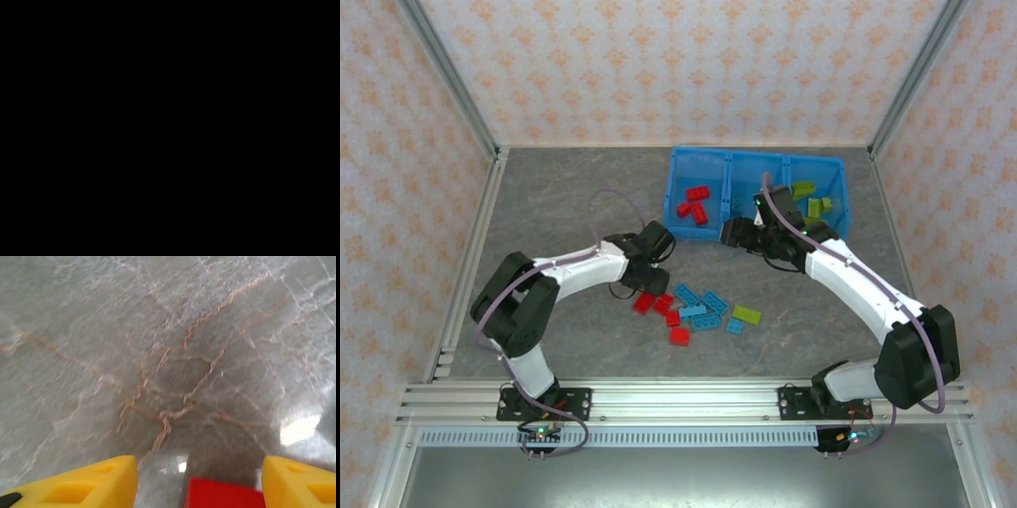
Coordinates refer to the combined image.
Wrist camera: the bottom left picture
Prompt: Which way, up or down in the wrist camera picture, should the jaws move so they point straight at the red brick at x=224, y=505?
Response: Down.

Prompt: Quick one: depth of the red brick at x=224, y=505? Round it. Write numbers in words.
Response: Ten centimetres.

Prompt: How far left/right must the TCP travel to sit in line with the red brick at x=224, y=505? Round it. Write numbers in words.
Response: One centimetre right.

